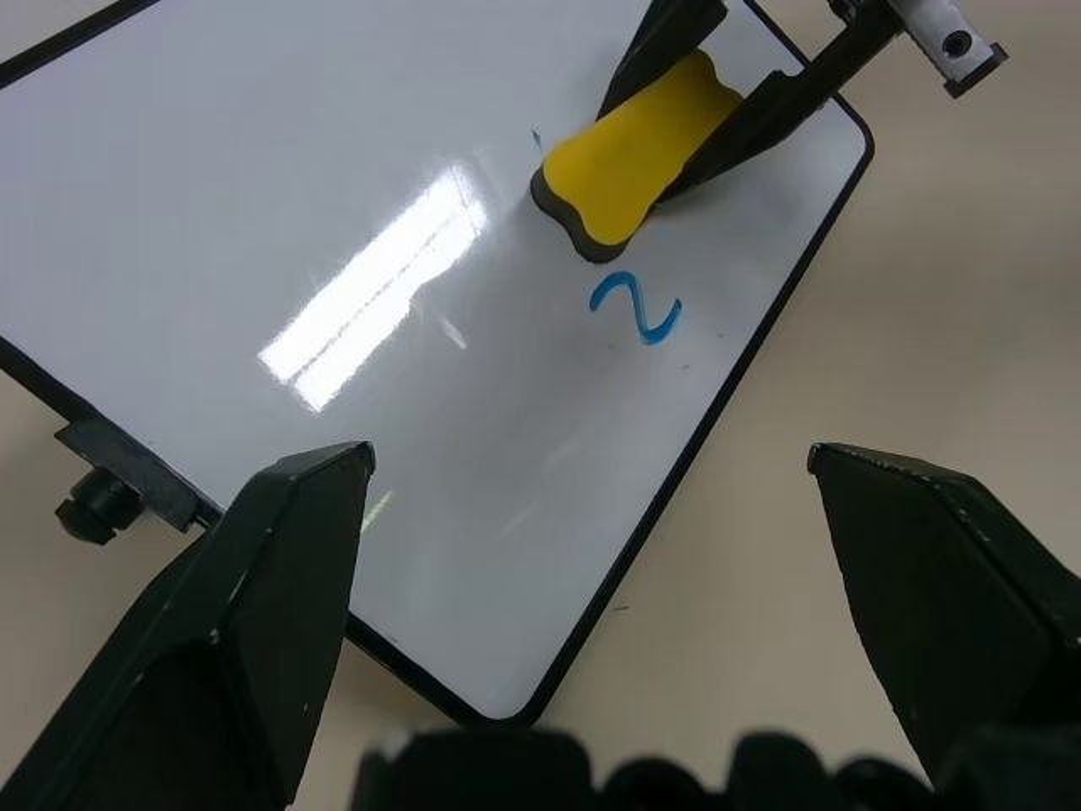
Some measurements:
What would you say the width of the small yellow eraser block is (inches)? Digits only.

1.1

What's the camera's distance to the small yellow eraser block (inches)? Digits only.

7.6

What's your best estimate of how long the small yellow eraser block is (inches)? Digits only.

2.7

